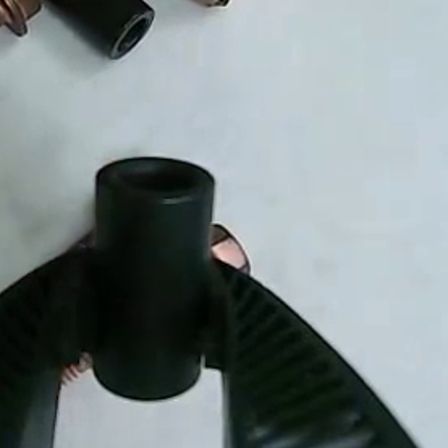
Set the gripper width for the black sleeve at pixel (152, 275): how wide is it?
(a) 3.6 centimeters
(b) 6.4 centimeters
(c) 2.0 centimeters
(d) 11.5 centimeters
(c)
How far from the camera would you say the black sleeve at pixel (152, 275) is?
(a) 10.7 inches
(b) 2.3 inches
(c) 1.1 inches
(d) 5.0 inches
(d)
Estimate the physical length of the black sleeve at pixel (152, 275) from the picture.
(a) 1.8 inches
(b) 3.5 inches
(a)
